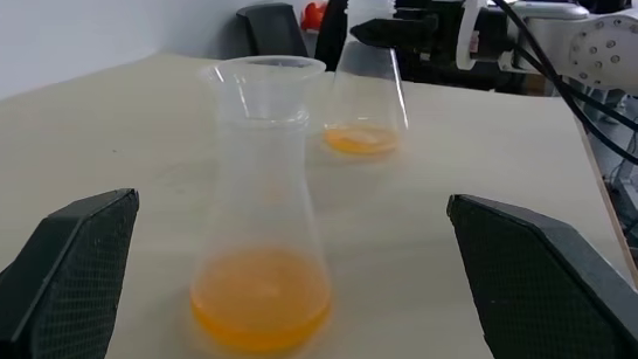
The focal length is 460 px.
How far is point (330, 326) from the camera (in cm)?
26.4
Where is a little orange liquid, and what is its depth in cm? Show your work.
Position in the image: (355, 140)
Edges: (324, 139), (399, 139)
Span in pixels = 399 - 324 = 75 px
Real span ≈ 8.0 cm
Distance = focal length * real span / span in pixels = 460 * 8.0 / 75 = 49.1 cm
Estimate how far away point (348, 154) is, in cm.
49.1
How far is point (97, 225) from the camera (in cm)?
7.9
